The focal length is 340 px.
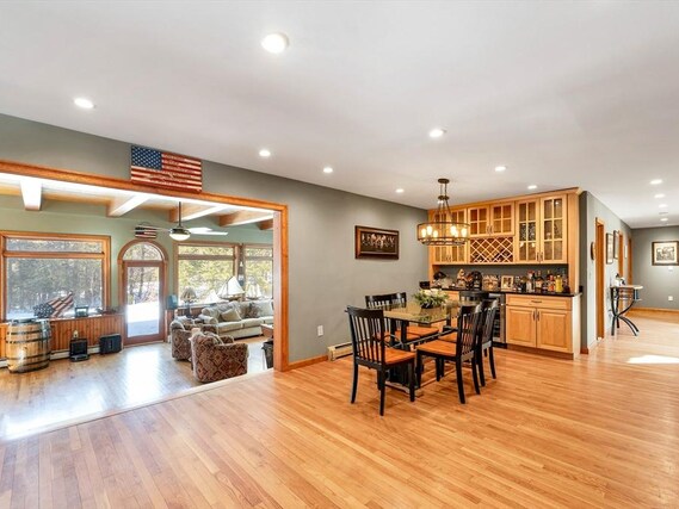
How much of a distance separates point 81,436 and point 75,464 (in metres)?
0.44

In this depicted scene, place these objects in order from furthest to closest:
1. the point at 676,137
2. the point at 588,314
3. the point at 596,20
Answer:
the point at 588,314 > the point at 676,137 > the point at 596,20

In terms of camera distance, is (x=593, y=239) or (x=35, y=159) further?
(x=593, y=239)

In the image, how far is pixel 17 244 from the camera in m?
5.84

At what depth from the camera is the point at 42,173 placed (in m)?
2.69

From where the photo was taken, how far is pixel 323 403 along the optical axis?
11.2 ft

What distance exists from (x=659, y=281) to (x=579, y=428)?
403 inches

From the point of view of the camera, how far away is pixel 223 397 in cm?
354

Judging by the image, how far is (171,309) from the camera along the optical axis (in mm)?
7563

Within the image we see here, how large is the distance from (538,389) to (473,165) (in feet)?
8.71

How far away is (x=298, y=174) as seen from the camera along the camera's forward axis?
4409 mm

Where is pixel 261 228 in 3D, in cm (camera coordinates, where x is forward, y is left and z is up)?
(937, 221, 74)

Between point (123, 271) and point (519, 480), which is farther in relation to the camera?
point (123, 271)

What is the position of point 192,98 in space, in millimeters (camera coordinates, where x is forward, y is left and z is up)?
(2374, 1065, 1129)

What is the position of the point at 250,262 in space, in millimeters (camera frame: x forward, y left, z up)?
(9351, 2548, -236)

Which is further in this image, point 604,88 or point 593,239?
point 593,239

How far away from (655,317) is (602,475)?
9380 mm

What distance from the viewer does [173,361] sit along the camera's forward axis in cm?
591

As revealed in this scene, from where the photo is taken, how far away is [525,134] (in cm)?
314

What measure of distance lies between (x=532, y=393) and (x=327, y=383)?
7.35ft

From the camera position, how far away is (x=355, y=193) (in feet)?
18.3

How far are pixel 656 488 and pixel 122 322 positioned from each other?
7889mm

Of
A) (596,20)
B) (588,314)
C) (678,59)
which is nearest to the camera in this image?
(596,20)
